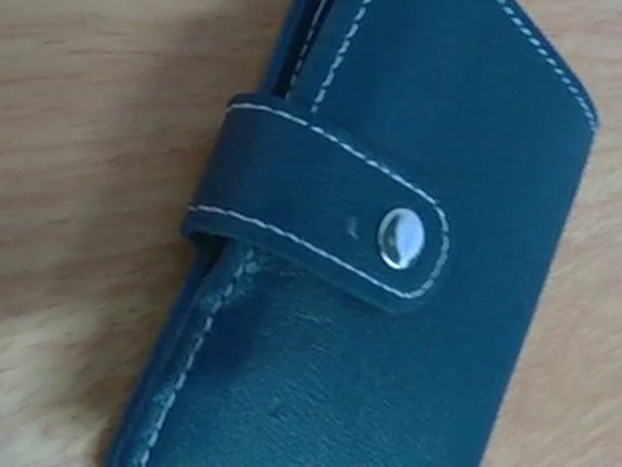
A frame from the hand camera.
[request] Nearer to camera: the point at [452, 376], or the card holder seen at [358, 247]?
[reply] The card holder seen at [358, 247].
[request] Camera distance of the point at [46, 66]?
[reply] ~0.109 m.
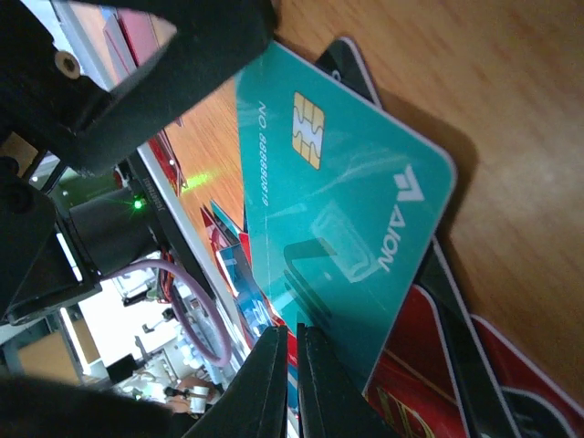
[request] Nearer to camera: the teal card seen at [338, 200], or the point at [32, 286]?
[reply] The teal card seen at [338, 200].
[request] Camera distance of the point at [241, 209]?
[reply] ~0.116 m.
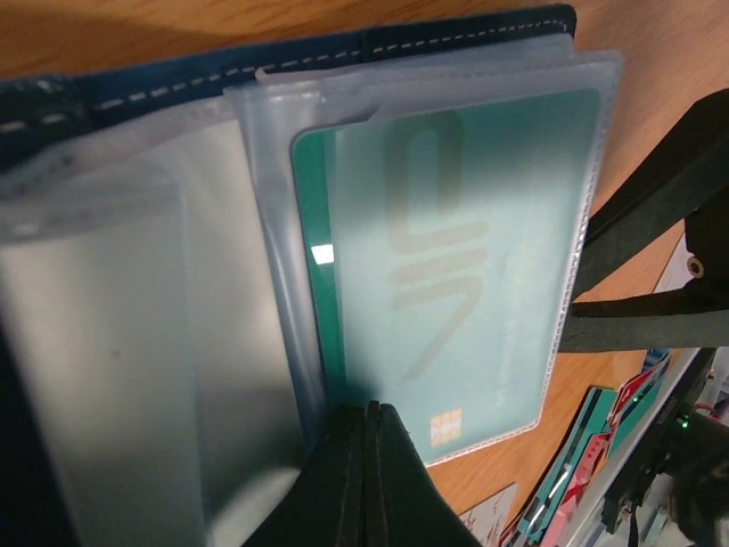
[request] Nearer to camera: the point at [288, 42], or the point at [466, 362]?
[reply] The point at [288, 42].
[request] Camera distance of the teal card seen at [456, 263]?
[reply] ~0.081 m.
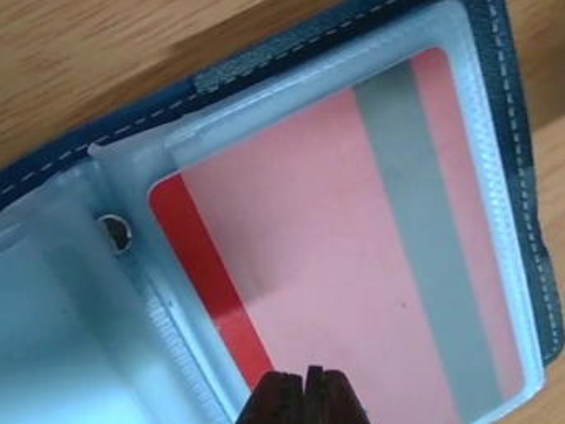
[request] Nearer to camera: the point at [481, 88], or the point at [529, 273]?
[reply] The point at [481, 88].
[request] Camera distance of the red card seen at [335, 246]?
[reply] ~0.112 m.
